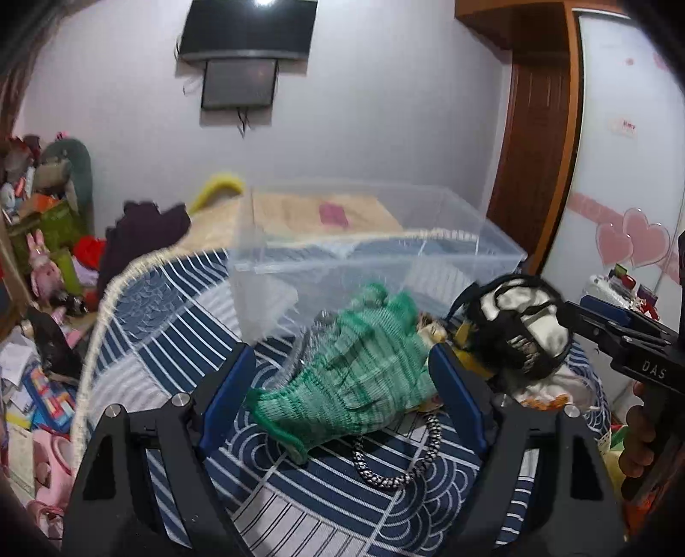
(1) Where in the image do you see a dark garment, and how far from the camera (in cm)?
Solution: 141,240, 53.2 centimeters
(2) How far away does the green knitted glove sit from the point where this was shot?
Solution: around 12.9 centimeters
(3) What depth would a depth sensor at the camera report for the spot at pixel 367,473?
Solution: around 12.2 centimeters
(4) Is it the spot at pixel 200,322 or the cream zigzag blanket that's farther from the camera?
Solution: cream zigzag blanket not found
